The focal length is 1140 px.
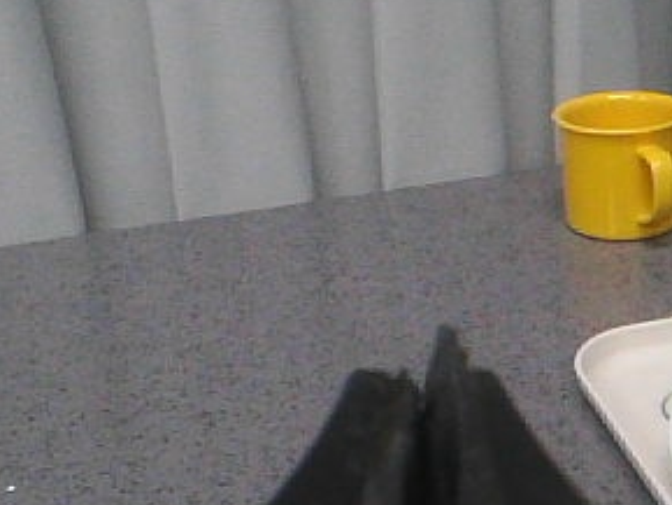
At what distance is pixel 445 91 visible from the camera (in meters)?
0.751

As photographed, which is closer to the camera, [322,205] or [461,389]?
[461,389]

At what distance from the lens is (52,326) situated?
62.6 centimetres

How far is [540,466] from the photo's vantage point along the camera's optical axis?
0.092 metres

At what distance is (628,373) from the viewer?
1.658 feet

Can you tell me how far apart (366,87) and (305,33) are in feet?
0.175

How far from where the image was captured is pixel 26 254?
0.730 meters

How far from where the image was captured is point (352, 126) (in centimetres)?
76.2

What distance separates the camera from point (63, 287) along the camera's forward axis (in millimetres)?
676

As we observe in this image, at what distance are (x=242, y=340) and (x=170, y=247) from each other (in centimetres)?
15.2

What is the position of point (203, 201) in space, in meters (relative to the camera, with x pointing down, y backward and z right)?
(-0.034, -0.752, -0.086)

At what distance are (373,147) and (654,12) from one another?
0.704 feet

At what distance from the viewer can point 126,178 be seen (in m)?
0.754

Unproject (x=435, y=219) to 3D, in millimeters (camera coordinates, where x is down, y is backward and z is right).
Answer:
(-20, -710, 62)

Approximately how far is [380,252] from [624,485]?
0.882 ft

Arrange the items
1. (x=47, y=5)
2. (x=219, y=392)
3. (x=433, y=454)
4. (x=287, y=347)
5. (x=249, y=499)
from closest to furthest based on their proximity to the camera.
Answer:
1. (x=433, y=454)
2. (x=249, y=499)
3. (x=219, y=392)
4. (x=287, y=347)
5. (x=47, y=5)

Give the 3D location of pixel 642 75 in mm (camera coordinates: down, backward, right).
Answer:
(-123, -774, 213)

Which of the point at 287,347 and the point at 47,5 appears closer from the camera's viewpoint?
the point at 287,347

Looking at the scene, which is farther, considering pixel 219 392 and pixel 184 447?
pixel 219 392

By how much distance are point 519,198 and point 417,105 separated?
0.093 meters

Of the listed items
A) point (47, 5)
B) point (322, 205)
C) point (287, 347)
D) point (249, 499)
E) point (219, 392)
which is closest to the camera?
point (249, 499)

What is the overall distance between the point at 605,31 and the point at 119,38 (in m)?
0.315

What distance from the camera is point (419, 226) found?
0.705 meters
